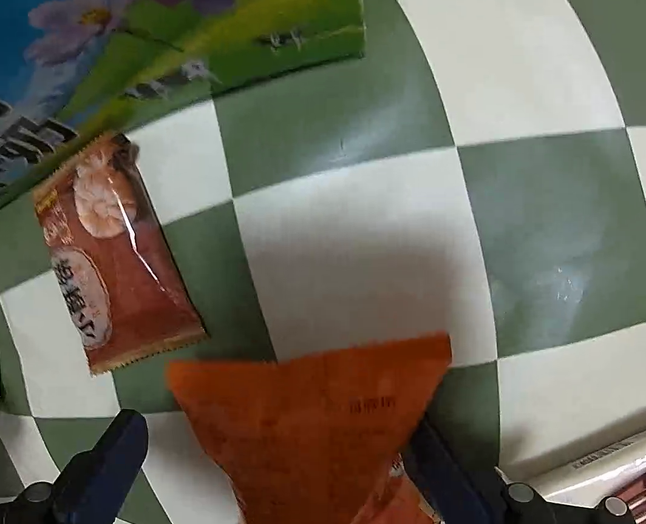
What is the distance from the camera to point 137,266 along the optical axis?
0.468 ft

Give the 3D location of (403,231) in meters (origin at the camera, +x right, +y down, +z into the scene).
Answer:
(0.028, -0.011, 0.130)

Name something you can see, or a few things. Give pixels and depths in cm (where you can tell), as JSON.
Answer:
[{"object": "glossy reddish-brown sachet", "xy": [117, 253], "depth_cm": 14.3}, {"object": "pale wrapped wafer bar", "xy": [645, 478]}, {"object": "printed cardboard box", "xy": [87, 53], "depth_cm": 8.0}, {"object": "matte orange foil pouch", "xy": [311, 441]}]

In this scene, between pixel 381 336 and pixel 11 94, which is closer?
pixel 11 94

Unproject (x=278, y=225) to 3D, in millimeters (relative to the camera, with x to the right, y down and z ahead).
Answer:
(-16, -14, 138)

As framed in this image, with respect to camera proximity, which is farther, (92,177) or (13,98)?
(92,177)

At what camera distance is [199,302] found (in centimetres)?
14.4

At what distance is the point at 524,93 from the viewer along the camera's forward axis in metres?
0.121

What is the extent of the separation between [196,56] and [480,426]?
0.541 feet

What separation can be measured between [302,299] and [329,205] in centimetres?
3.6

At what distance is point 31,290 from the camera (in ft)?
0.534

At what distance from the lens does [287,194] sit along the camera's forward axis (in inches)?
5.39

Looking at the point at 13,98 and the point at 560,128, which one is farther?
the point at 560,128

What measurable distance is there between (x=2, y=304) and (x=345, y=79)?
0.228 m

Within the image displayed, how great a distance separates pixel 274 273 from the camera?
0.454 feet

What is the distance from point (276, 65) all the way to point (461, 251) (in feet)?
0.311

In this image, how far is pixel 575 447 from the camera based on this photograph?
114 millimetres

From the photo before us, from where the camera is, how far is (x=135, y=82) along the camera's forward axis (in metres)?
0.106
